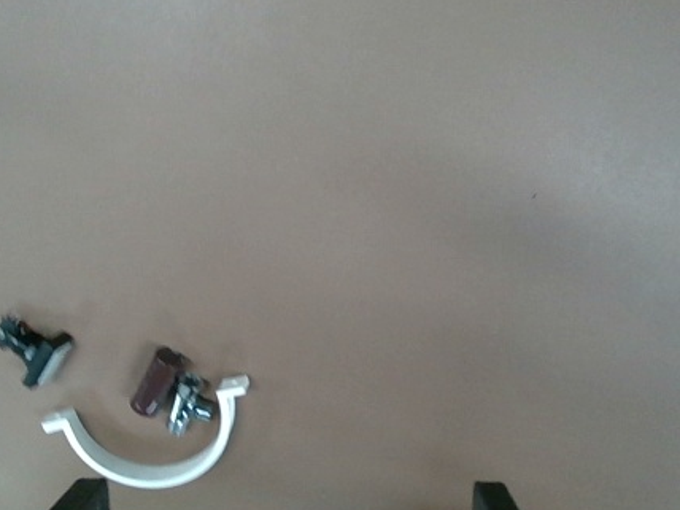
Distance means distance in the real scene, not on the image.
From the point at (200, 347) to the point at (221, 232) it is 11.2 centimeters.
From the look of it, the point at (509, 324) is 56.8 centimeters from the camera.
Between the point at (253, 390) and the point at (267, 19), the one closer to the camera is the point at (267, 19).
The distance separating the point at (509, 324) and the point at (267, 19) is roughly 33.7 centimeters.
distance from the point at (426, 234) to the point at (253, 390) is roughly 21.9 centimeters
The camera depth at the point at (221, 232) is 53.8 centimeters.
